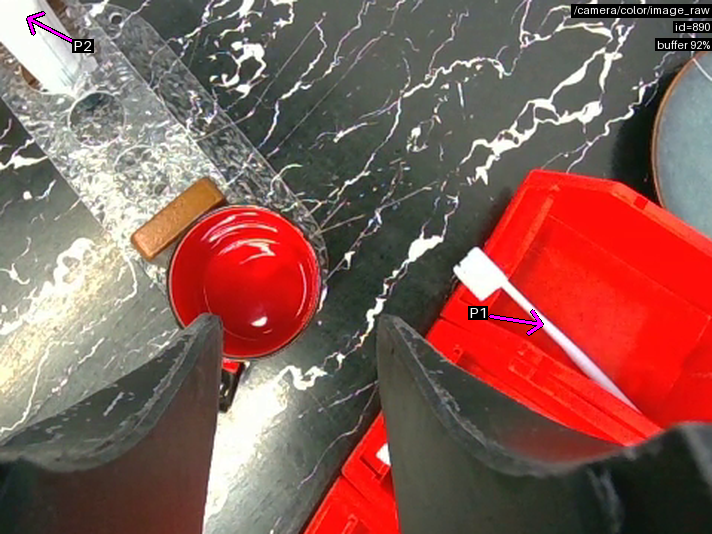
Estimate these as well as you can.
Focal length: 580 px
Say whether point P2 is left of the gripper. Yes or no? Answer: yes
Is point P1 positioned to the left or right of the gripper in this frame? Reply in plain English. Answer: For alignment with point P1, the direction of travel is right.
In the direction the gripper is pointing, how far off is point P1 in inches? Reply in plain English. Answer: The approach depth from the fingertips to point P1 is about 5.0 inches.
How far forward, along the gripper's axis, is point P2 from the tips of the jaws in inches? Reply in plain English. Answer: The fingertips would draw level with point P2 after a forward move of 8.1 inches.
